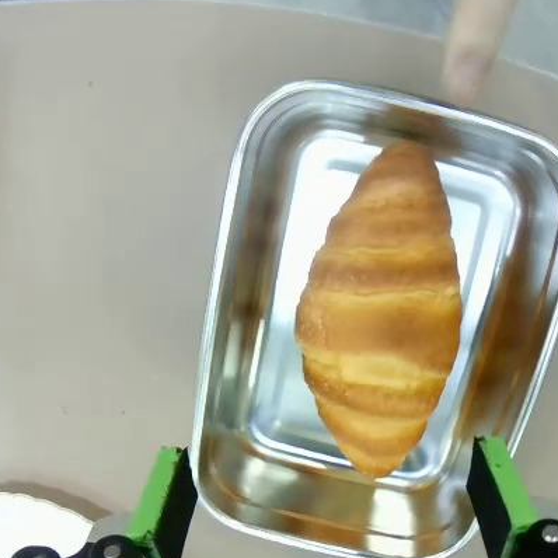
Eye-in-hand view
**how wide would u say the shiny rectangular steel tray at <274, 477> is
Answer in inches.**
5.1 inches

